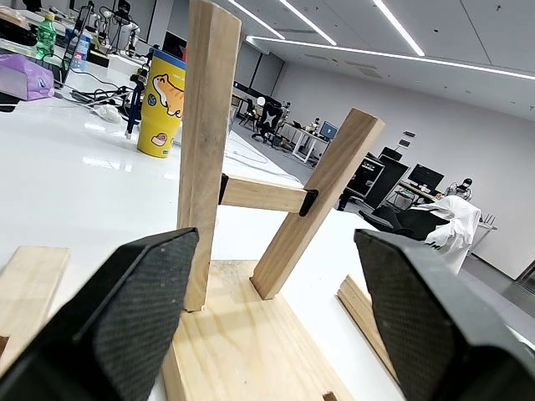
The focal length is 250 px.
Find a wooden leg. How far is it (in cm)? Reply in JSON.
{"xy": [361, 129], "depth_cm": 24.7}
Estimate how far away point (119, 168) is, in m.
0.45
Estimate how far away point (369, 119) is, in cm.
24.5
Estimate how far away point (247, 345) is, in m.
0.21
